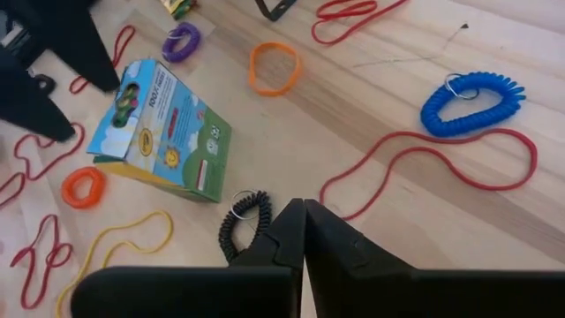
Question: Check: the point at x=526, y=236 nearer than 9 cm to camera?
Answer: no

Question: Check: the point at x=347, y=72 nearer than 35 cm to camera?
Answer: yes

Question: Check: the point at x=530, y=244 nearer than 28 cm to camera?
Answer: yes

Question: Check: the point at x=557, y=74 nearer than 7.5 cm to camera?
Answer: no

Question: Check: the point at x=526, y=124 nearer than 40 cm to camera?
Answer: yes

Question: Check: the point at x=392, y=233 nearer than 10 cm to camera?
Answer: no

